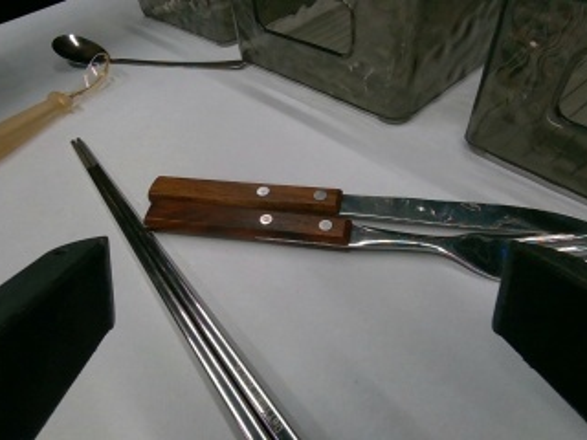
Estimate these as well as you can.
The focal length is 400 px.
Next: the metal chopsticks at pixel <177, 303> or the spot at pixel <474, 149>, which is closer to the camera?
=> I'd say the metal chopsticks at pixel <177, 303>.
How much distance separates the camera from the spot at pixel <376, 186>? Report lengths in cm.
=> The spot at pixel <376, 186> sits about 19.8 cm away.
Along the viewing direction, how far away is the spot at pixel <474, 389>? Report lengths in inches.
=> About 5.2 in.
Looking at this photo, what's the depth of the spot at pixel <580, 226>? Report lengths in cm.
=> About 16.6 cm.
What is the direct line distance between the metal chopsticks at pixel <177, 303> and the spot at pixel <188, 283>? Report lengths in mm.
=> That's roughly 10 mm.
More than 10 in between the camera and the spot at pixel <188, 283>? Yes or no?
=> no
